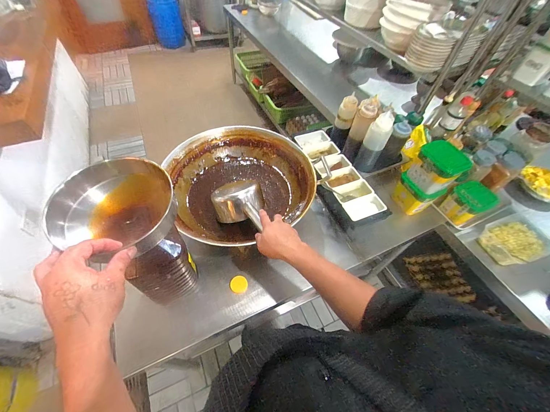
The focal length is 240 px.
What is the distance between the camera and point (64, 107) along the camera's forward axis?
71.21 inches

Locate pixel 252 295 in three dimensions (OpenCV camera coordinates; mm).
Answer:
(-68, 271, 716)

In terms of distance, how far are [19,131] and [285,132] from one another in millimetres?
1693

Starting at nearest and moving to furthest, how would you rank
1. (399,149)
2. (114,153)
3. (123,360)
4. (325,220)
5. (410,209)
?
(123,360) < (325,220) < (399,149) < (410,209) < (114,153)

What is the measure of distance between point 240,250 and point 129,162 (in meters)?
0.41

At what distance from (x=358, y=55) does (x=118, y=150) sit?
2051 mm

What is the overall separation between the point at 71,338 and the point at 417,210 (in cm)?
119.1

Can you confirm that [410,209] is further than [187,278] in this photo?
Yes

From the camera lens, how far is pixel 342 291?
1.438ft

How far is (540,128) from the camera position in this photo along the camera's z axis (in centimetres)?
91.8

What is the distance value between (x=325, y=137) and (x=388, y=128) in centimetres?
27.0

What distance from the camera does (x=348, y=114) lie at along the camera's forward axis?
3.051 ft

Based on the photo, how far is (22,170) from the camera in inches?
46.19

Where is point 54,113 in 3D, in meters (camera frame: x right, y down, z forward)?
(-1.529, -0.641, 1.646)

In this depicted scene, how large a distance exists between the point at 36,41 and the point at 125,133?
3.282ft

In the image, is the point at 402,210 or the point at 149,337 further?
the point at 402,210

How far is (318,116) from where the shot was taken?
2005 millimetres

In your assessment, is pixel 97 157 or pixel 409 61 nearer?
pixel 409 61

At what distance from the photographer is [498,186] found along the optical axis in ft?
3.23

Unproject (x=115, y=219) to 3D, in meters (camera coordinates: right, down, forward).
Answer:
(-0.300, 0.026, 0.446)

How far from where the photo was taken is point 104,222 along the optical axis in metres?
0.44

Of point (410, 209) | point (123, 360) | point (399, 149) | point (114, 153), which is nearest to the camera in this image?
point (123, 360)

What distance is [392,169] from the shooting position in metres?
1.01
